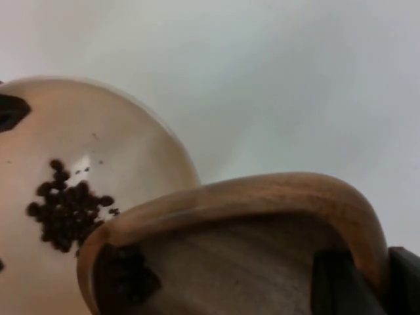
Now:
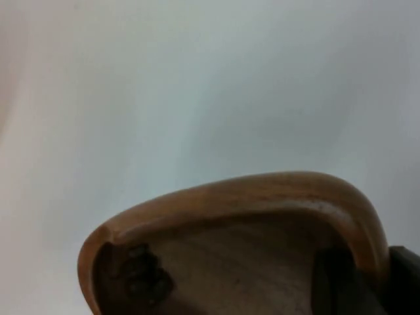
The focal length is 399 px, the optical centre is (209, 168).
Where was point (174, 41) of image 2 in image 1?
[345, 74]
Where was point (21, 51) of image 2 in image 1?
[216, 23]
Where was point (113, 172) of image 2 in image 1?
[259, 157]
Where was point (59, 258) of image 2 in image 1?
hidden
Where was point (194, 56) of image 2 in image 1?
[356, 93]
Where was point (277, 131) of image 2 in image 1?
[396, 177]
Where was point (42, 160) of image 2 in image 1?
[202, 122]
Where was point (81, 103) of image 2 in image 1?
[252, 90]
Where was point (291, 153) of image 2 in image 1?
[400, 198]
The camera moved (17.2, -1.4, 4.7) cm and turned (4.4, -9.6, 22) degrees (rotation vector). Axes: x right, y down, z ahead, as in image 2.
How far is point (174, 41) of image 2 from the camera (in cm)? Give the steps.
In image 1: (345, 74)
Lens distortion: small
With the camera's turn undone = (345, 74) rotated by (-4.4, 9.6, -22) degrees = (377, 41)
Disparity in x = 377 - 174 = 203 px
Pixels from centre = 377 - 209 = 168 px
Depth = (focal length * move right - pixels from centre * move ahead) / disparity = (399 * 17.2 - 168 * 4.7) / 203 = (6862.8 - 789.6) / 203 = 6073.2 / 203 = 29.9 cm
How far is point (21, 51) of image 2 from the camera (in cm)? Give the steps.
In image 1: (216, 23)
Lens distortion: small
With the camera's turn undone = (216, 23) rotated by (-4.4, 9.6, -22) degrees = (232, 51)
Disparity in x = 232 - 21 = 211 px
Pixels from centre = 232 - 209 = 23 px
Depth = (focal length * move right - pixels from centre * move ahead) / disparity = (399 * 17.2 - 23 * 4.7) / 211 = (6862.8 - 108.1) / 211 = 6754.7 / 211 = 32.0 cm
